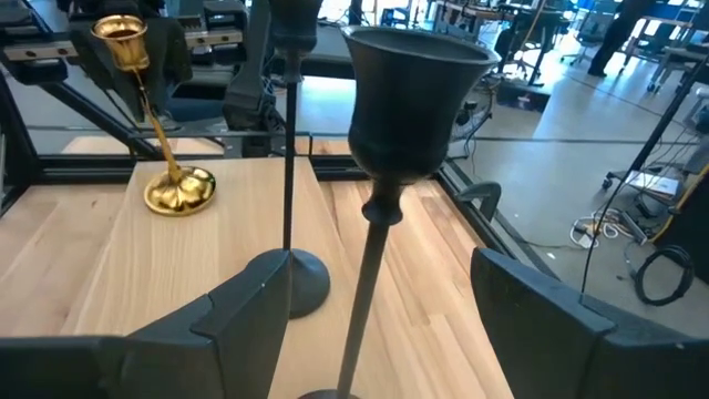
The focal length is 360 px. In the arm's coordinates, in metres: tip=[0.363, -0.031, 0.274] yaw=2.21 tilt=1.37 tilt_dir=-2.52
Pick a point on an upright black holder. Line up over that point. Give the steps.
Upright black holder: pixel (412, 100)
Spot straight below the gripper: (385, 263)
Offset right in the image ≈ -0.004 m
Offset up in the image ≈ -0.011 m, ignoring height (the point only appears above the landing spot because of the viewpoint)
Image right, in the arm's axes = (cos(yaw), sin(yaw)) = (cos(2.21), sin(2.21)) = (-0.597, 0.803)
Image up, in the arm's axes = (-sin(yaw), cos(yaw)) = (-0.803, -0.597)
Move = offset right · image right + offset up · image up = -0.004 · (-0.597, 0.803) + (-0.011) · (-0.803, -0.597) = (0.011, 0.003) m
Target = tip + move = (0.363, -0.031) + (0.011, 0.003) = (0.374, -0.028) m
Length of the move = √(0.011² + 0.003²) = 0.011 m
Lined up before the move (within 0.02 m)? 0.011 < 0.02, so yes
